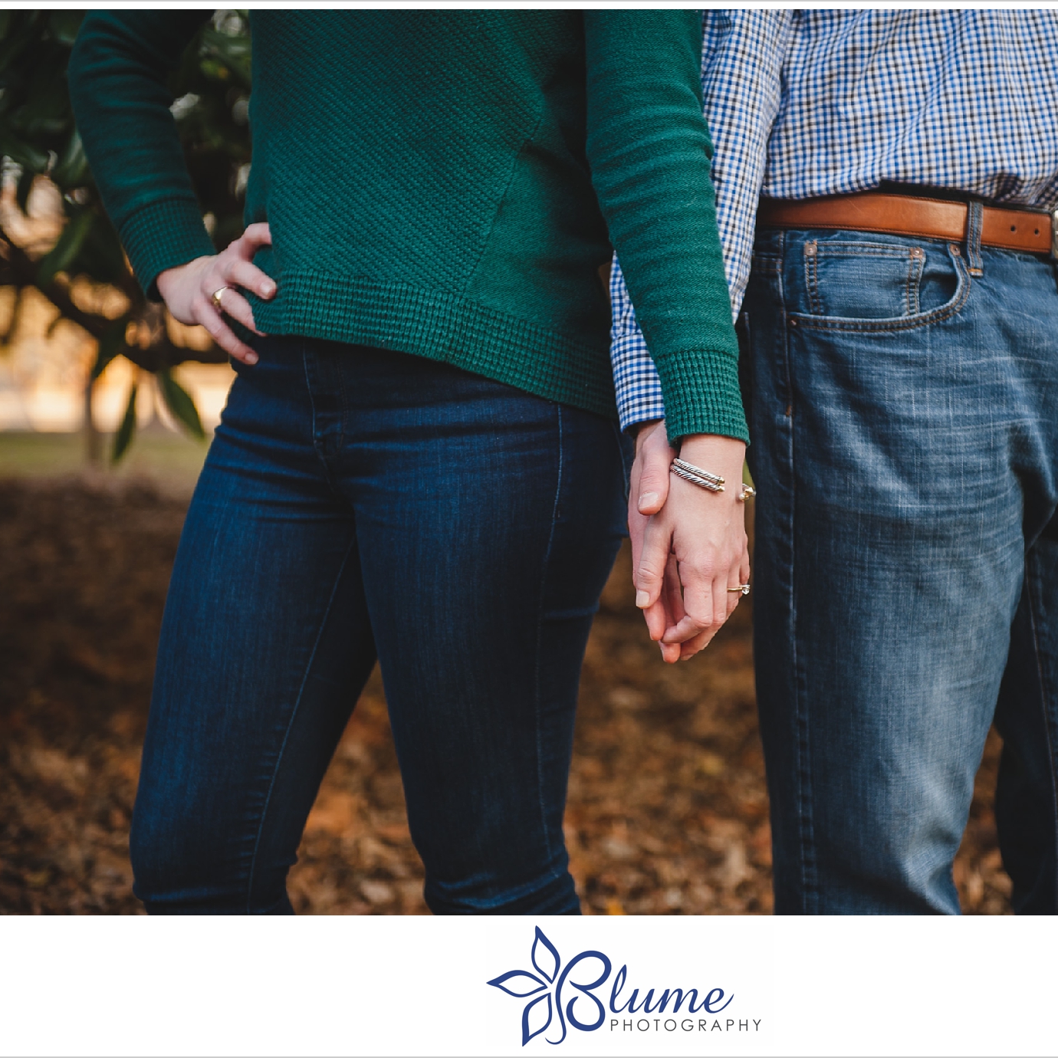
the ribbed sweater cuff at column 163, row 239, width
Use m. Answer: Something like 0.092 meters.
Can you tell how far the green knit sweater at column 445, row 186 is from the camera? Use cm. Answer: Estimated at 115.1 centimeters.
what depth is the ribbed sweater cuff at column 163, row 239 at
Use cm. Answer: Roughly 132.5 centimeters from the viewpoint.
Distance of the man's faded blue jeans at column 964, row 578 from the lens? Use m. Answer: That's 1.222 meters.
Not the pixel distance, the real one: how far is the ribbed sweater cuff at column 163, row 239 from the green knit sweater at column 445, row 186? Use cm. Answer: Looks like 35.0 centimeters.
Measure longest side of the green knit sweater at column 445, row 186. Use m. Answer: That's around 0.582 meters.
